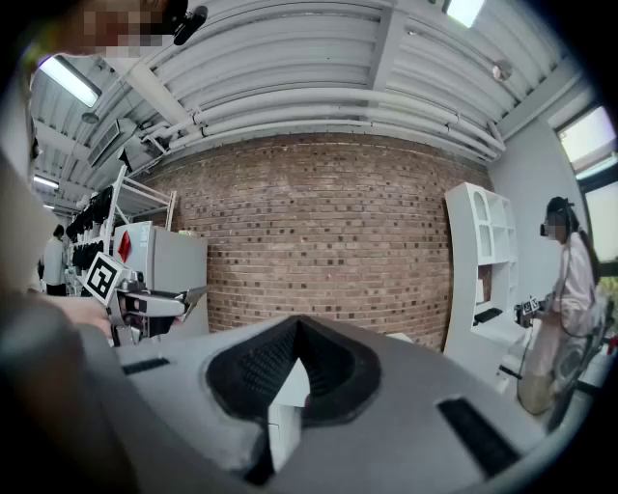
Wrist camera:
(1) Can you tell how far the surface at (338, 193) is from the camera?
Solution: 111.1 cm
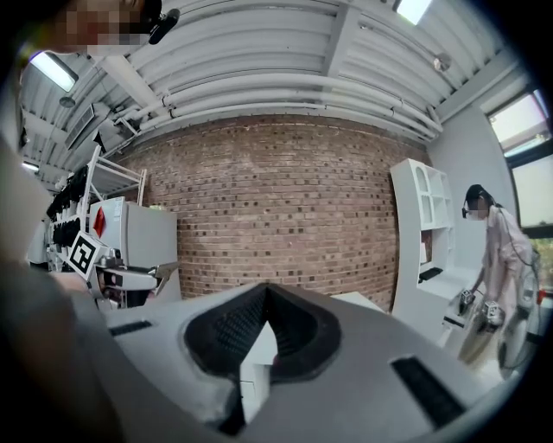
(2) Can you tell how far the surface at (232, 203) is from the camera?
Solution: 107.7 cm
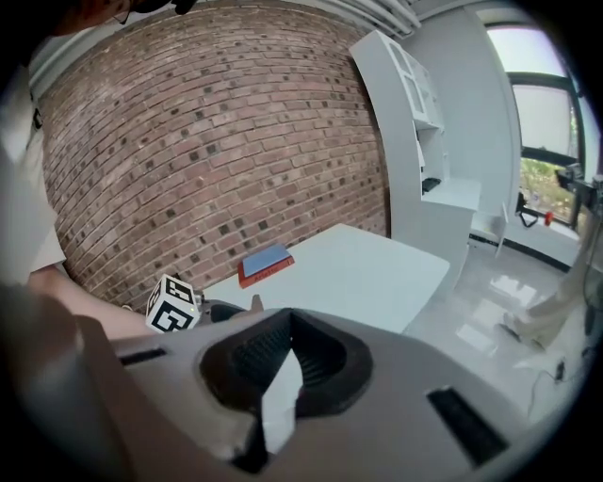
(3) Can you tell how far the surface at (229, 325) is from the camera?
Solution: 8.1 cm
